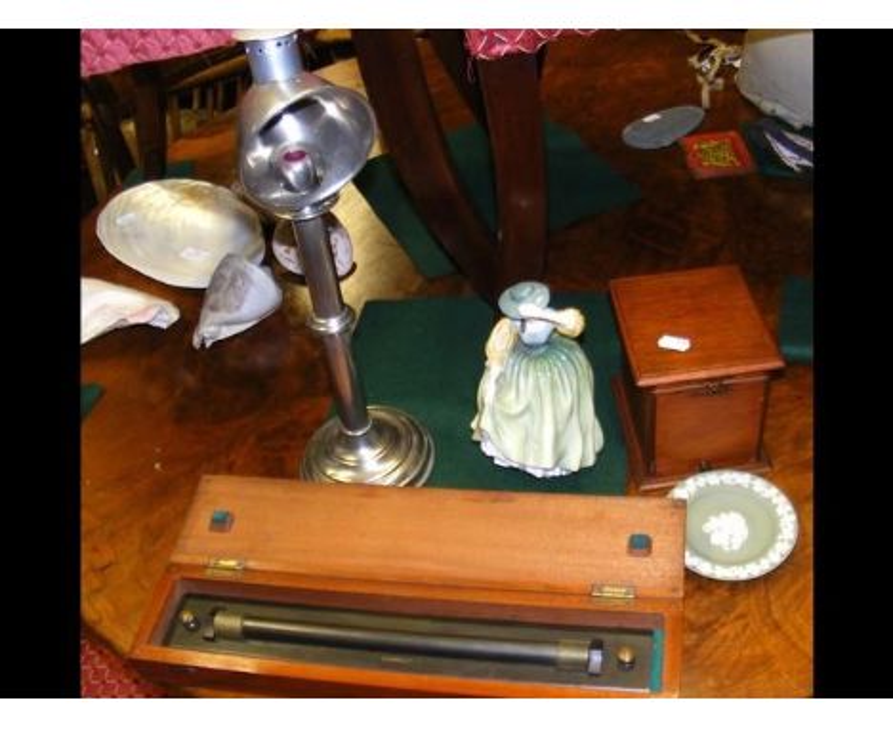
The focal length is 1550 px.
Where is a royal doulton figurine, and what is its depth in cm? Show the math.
Pixel: (537, 388)
Opposite edges: (527, 281), (544, 476)
Apparent size = sqrt((544 - 527)^2 + (476 - 281)^2) = 196 px
Actual size: about 17.3 cm
Distance from the camera = focal length * actual size / apparent size = 1550 * 17.3 / 196 = 136.8 cm
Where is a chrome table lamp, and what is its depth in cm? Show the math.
Pixel: (306, 189)
Opposite edges: (271, 33), (374, 483)
Apparent size = sqrt((374 - 271)^2 + (483 - 33)^2) = 462 px
Actual size: about 36.4 cm
Distance from the camera = focal length * actual size / apparent size = 1550 * 36.4 / 462 = 122.1 cm
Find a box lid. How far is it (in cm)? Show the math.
Pixel: (436, 537)
Opposite edges: (187, 521), (684, 548)
Apparent size = sqrt((684 - 187)^2 + (548 - 521)^2) = 498 px
Actual size: about 41.9 cm
Distance from the camera = focal length * actual size / apparent size = 1550 * 41.9 / 498 = 130.4 cm
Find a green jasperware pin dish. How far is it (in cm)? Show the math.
Pixel: (735, 525)
Opposite edges: (670, 491), (789, 552)
Apparent size = sqrt((789 - 670)^2 + (552 - 491)^2) = 134 px
Actual size: about 11.6 cm
Distance from the camera = focal length * actual size / apparent size = 1550 * 11.6 / 134 = 134.2 cm
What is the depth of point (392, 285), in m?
1.663
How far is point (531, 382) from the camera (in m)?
1.356
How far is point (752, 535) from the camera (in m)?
1.347
